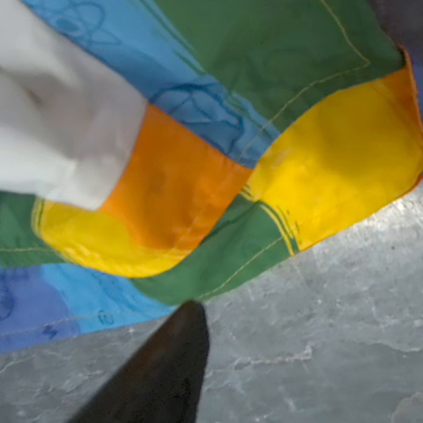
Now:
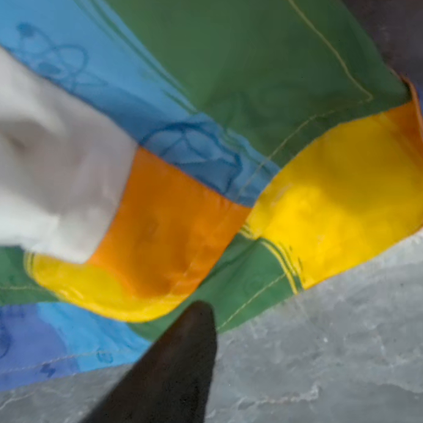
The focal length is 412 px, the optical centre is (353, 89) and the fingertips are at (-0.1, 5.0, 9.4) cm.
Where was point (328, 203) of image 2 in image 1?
[324, 167]
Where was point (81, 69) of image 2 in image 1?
[97, 27]
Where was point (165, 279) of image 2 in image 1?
[170, 232]
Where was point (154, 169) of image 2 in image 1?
[163, 126]
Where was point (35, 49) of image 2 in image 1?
[55, 6]
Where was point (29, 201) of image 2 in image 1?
[48, 148]
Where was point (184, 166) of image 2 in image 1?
[190, 125]
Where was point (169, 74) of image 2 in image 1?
[180, 34]
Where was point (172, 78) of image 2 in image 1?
[183, 39]
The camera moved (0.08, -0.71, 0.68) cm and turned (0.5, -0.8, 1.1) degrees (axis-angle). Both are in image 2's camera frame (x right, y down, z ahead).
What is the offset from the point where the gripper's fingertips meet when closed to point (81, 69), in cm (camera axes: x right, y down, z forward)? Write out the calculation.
Same point in image 1: (97, 27)
Lens distortion: small, but non-square pixels can throw off triangulation
Estimated depth ≈ 8.8 cm
Right of the camera = (x - centre x) * depth / focal length = (81 - 353) * 8.8 / 412 = -5.8 cm
Down from the camera = (y - centre y) * depth / focal length = (69 - 89) * 8.8 / 412 = -0.4 cm
From the fingertips = (right, down, depth) - fingertips = (-5.8, -0.4, 8.8) - (-0.1, 5.0, 9.4) = (-5.7, -5.4, -0.6) cm
Between the fingers? no
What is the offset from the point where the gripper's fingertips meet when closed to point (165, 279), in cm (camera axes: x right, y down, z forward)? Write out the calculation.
Same point in image 1: (170, 232)
Lens distortion: small
Without the rotation = (170, 232) rotated by (-0.5, 0.8, -1.1) degrees = (179, 239)
Shift in y = 239 - 279 = -40 px
Pixels from centre = 239 - 89 = 150 px
Depth = (focal length * move down - pixels from centre * move ahead) / shift = (412 * (-0.71) - 150 * 0.68) / (-40) = (-292.52 - 102) / (-40) = -394.52 / (-40) = 9.9 cm
Right of the camera ≈ -4.5 cm
Down from the camera ≈ 4.3 cm
From the fingertips = (right, down, depth) - fingertips = (-4.5, 4.3, 9.9) - (-0.1, 5.0, 9.4) = (-4.4, -0.7, 0.5) cm
Between the fingers? maybe
